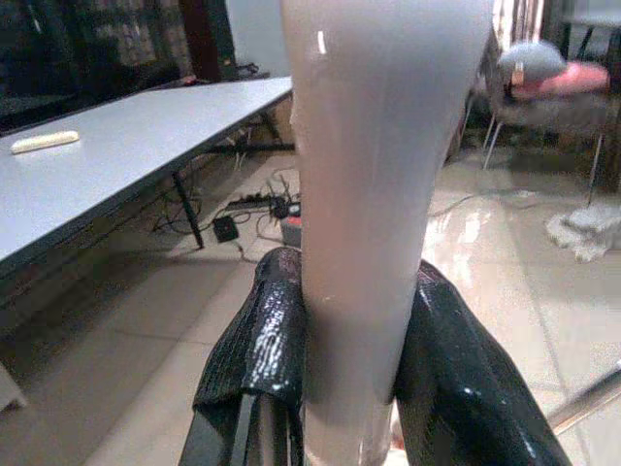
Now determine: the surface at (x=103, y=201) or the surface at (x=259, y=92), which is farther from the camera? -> The surface at (x=259, y=92).
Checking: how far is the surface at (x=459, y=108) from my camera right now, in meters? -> 0.064m.
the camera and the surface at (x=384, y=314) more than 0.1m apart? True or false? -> False.
